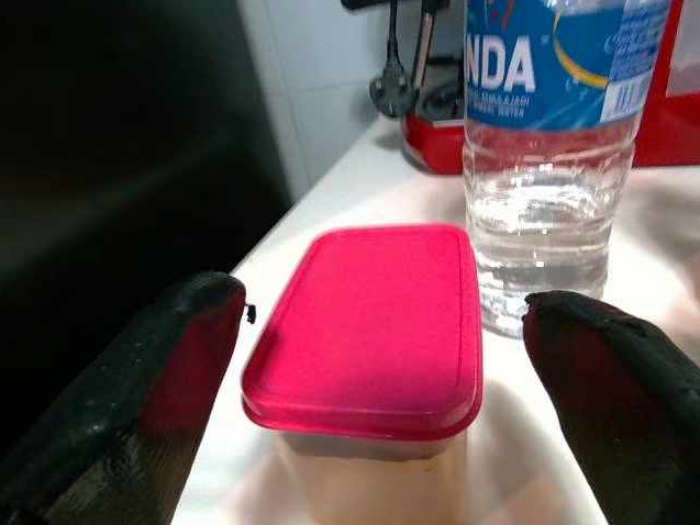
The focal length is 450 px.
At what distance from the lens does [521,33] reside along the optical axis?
4.94 inches

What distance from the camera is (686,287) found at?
0.684 feet

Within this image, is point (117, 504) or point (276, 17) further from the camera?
point (276, 17)

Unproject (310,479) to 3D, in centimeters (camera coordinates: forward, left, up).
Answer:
(12.5, 1.1, -6.1)

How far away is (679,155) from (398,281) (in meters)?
0.28

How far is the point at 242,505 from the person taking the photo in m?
0.15

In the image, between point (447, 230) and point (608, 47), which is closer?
point (608, 47)

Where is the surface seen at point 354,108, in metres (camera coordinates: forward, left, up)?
(0.599, -0.006, 0.209)

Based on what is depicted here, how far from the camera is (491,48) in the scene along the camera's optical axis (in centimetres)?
13.5

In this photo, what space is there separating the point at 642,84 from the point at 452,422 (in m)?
0.11

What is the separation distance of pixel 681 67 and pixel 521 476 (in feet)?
0.90

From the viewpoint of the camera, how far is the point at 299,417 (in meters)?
0.10

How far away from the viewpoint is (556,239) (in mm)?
158

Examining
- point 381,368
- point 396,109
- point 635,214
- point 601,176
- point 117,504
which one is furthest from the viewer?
point 396,109

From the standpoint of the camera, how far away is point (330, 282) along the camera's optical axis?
0.14 m

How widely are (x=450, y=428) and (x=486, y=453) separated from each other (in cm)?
7.0

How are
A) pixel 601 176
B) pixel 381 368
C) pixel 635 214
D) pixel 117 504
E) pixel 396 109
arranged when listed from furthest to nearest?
pixel 396 109, pixel 635 214, pixel 601 176, pixel 381 368, pixel 117 504

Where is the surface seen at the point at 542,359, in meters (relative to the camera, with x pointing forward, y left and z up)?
(0.095, -0.041, -0.021)

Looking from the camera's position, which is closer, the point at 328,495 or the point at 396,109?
the point at 328,495

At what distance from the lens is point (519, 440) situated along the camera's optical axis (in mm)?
156

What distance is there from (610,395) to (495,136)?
0.340ft

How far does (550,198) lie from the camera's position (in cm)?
15.2
